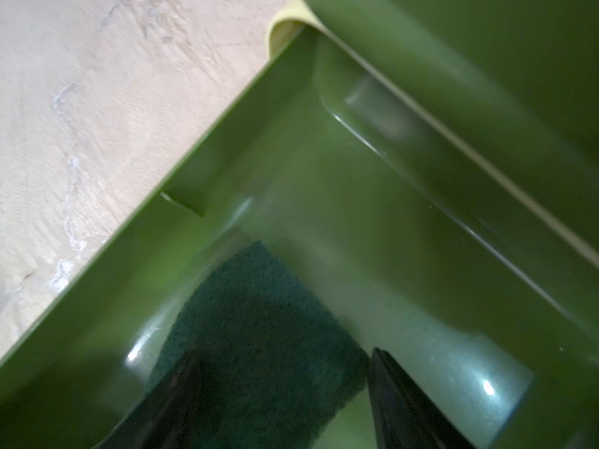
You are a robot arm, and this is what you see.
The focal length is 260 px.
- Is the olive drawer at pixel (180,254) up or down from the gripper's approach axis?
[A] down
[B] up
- B
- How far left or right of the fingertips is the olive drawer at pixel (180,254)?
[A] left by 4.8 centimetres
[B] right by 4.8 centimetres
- A
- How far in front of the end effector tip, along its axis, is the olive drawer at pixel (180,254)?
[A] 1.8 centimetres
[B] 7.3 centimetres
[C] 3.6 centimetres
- C
